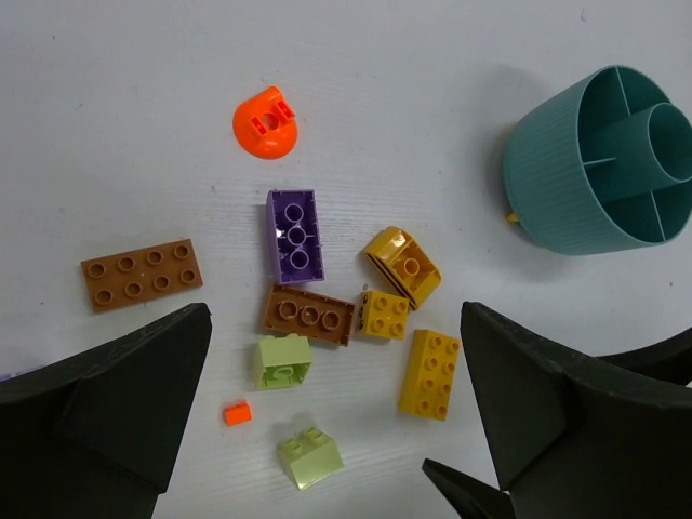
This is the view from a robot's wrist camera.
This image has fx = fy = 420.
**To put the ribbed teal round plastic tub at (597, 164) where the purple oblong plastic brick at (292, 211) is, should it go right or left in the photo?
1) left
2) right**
1)

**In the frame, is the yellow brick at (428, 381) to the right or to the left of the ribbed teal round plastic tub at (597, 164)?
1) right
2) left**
2)

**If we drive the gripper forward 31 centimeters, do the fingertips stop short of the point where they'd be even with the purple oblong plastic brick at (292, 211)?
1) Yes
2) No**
2)

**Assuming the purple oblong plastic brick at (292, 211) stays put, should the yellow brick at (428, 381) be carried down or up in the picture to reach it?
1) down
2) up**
2)

